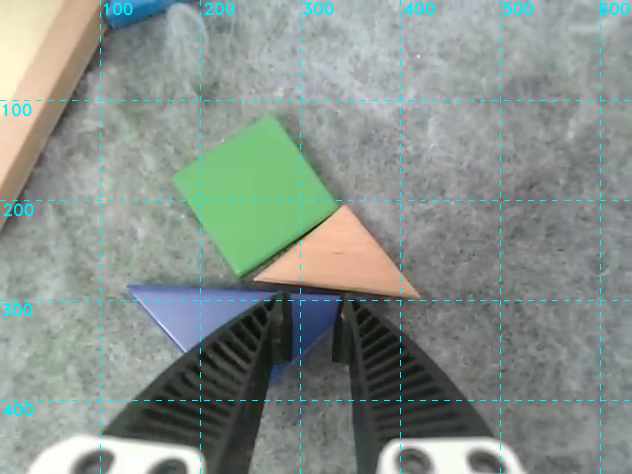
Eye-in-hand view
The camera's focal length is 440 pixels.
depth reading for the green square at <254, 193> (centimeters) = 13.1
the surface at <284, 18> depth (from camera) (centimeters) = 14.5
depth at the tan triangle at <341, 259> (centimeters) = 13.0
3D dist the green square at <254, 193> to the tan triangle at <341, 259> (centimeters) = 3.2
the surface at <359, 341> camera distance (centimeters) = 10.8
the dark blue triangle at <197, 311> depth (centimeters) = 12.7
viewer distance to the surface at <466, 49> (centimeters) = 14.6
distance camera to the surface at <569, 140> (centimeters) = 14.5
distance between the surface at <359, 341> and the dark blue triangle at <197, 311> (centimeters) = 4.9
